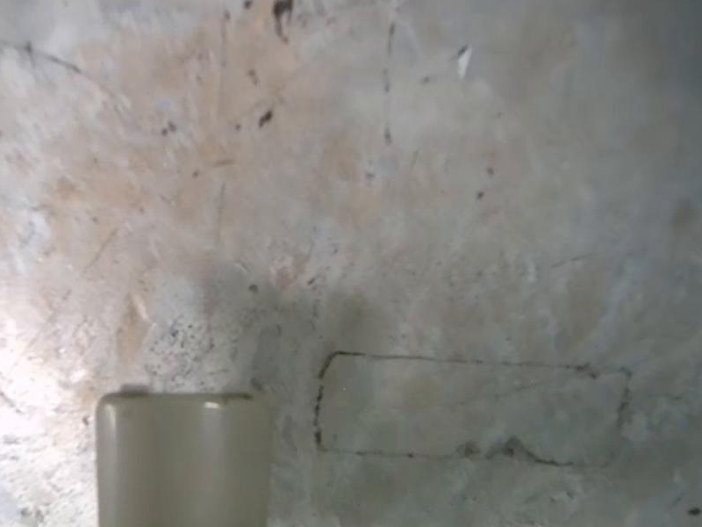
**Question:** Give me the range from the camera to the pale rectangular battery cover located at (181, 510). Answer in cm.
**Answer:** 7.5

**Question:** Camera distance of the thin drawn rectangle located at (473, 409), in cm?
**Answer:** 11.6

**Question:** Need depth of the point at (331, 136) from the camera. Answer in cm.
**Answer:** 10.1

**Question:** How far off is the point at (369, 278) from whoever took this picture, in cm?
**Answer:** 10.7

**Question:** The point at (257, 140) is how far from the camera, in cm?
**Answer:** 9.8

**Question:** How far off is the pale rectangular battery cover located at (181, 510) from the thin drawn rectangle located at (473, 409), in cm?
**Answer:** 6.0

